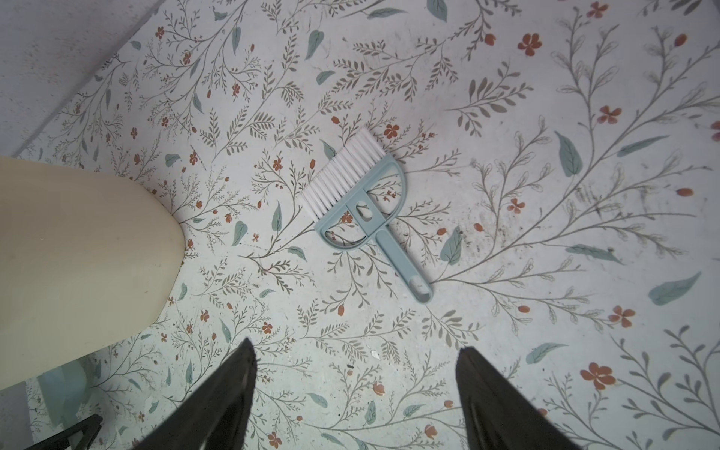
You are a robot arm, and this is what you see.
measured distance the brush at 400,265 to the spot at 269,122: 21.9 cm
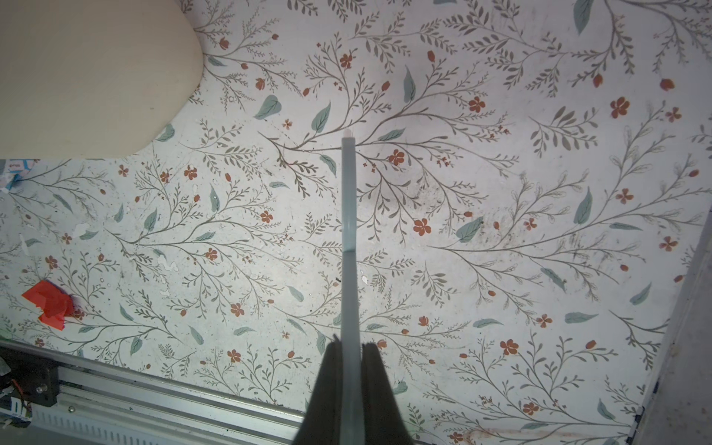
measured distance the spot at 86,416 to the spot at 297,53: 58.0 cm
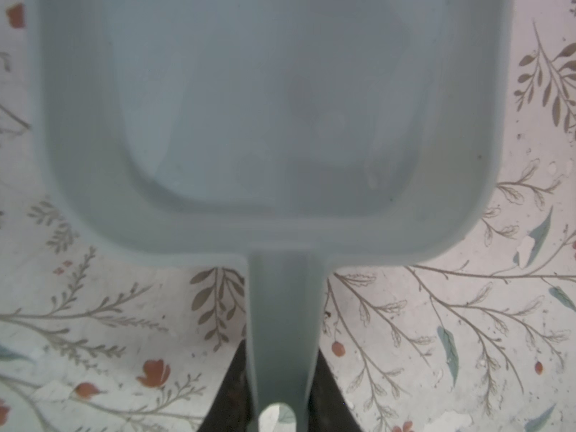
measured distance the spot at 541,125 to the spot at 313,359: 15.8 cm
